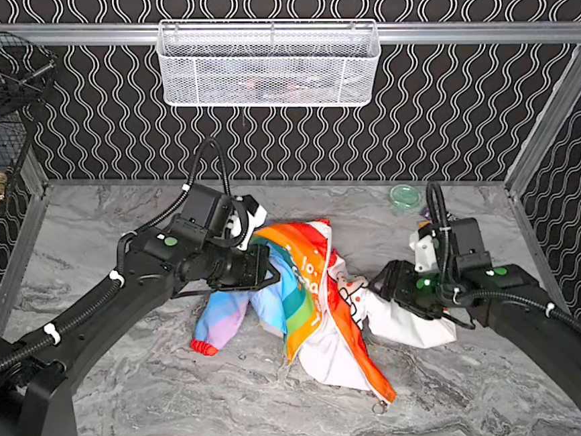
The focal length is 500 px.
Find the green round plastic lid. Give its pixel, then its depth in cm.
(403, 194), 118.2 cm
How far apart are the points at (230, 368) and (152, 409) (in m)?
0.155
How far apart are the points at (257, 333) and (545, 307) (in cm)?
53.6
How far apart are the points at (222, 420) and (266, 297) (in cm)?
24.4
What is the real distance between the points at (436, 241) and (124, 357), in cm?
59.8
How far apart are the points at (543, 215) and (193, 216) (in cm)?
89.9
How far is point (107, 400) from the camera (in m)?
0.890
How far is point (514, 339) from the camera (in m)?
0.580
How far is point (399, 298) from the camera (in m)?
0.772
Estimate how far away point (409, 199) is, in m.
1.176
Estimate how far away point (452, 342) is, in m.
0.945
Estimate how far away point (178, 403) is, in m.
0.887
